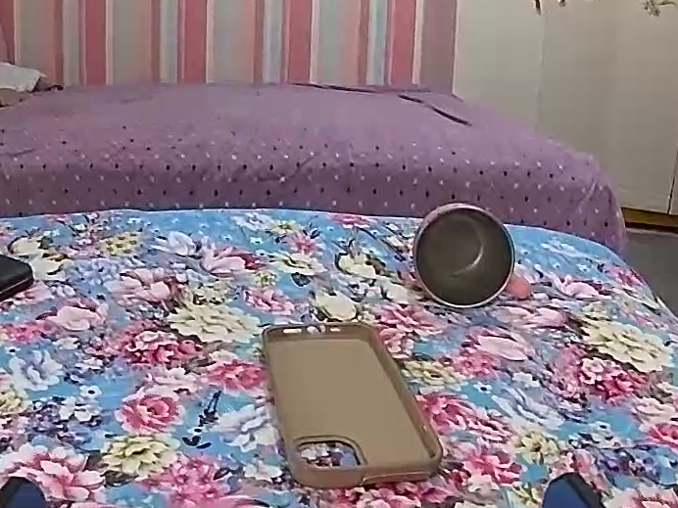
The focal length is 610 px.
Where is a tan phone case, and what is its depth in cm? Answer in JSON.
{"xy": [337, 391], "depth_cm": 34.4}
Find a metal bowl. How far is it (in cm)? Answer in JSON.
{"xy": [462, 250], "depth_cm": 46.1}
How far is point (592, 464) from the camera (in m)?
0.277
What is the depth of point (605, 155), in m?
2.446
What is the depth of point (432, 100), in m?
2.067
